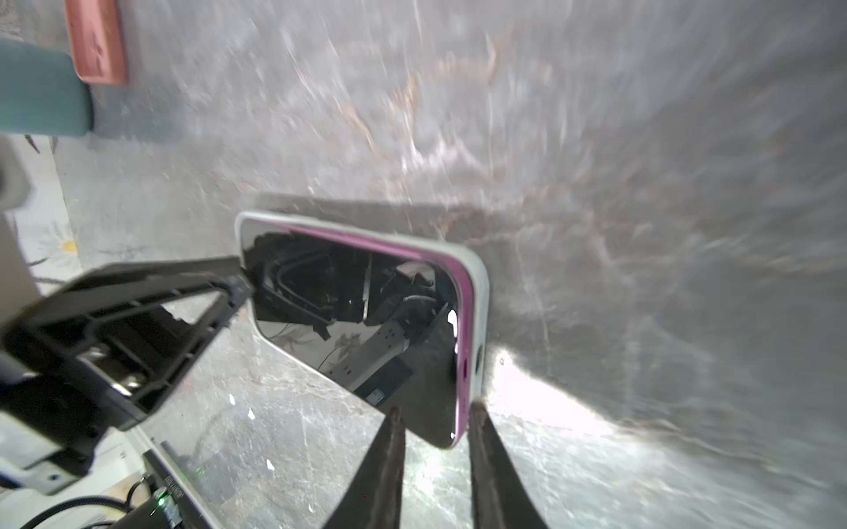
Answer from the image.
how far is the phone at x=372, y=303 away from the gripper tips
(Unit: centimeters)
approximately 5.2 cm
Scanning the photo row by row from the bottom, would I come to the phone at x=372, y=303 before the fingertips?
no
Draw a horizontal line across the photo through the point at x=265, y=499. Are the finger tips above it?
yes
